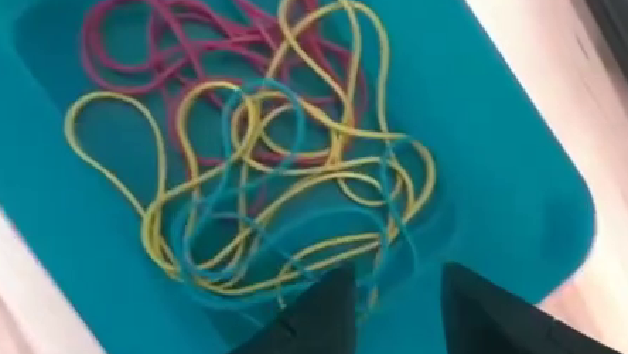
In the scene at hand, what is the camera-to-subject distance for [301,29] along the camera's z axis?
0.560 ft

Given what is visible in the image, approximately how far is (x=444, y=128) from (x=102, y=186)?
4.92 inches

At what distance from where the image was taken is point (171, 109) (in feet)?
0.576

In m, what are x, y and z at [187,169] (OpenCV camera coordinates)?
(-0.046, -0.003, 0.173)

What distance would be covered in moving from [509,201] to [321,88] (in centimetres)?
8.2

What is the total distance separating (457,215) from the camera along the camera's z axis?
181 millimetres

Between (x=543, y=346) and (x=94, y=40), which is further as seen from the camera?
(x=94, y=40)

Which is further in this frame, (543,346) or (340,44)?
(340,44)

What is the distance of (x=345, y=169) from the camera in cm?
17.8

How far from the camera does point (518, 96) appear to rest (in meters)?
0.128

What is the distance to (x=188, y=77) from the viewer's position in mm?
178

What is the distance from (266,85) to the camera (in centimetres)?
17.2

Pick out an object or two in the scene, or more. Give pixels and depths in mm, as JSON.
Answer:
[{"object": "bin", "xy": [524, 197], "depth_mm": 145}]

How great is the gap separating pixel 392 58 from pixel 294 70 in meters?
0.038

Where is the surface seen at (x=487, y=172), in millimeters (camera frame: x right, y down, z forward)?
(61, -2, 157)

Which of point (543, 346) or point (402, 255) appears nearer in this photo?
point (543, 346)

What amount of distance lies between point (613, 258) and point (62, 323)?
8.98 inches

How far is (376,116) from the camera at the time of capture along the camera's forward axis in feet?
0.595
